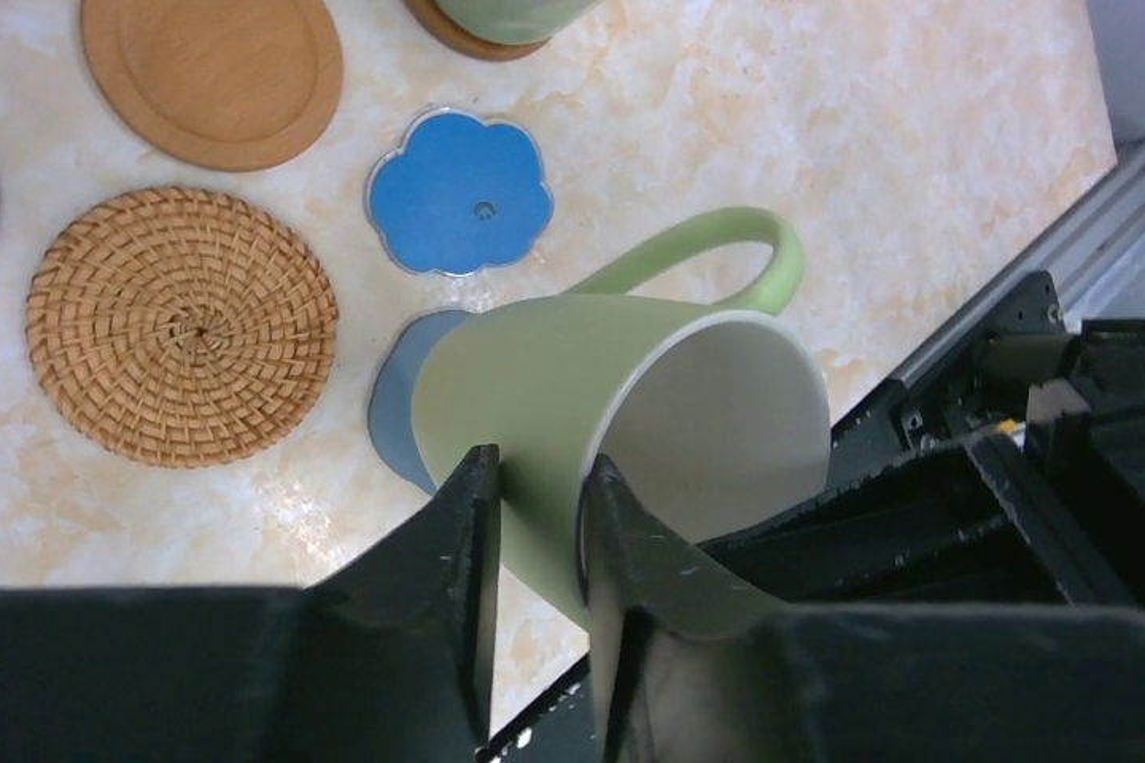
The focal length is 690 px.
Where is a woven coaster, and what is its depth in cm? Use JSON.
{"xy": [180, 298], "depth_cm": 26.1}
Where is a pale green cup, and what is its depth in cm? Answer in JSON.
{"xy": [671, 385], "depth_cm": 20.3}
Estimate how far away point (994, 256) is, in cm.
50.9
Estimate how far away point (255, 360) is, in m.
0.27
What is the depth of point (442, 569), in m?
0.08
